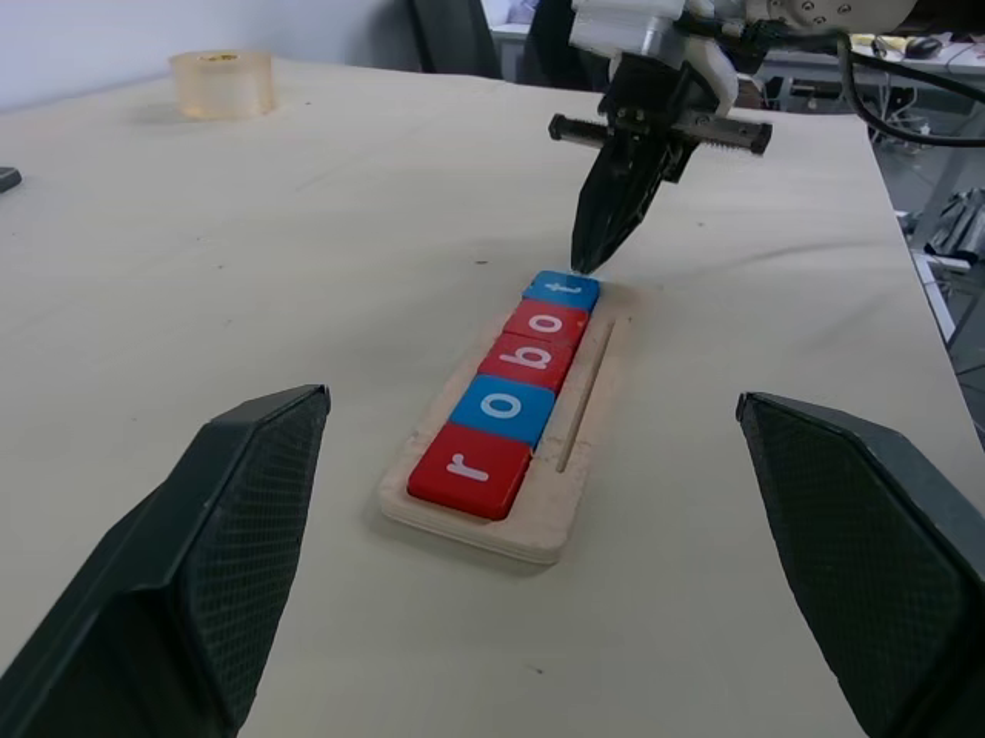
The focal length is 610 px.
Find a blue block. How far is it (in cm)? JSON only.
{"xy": [497, 406], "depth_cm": 22.3}
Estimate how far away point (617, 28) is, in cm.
25.6
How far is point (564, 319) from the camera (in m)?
0.28
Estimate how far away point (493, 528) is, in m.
0.18
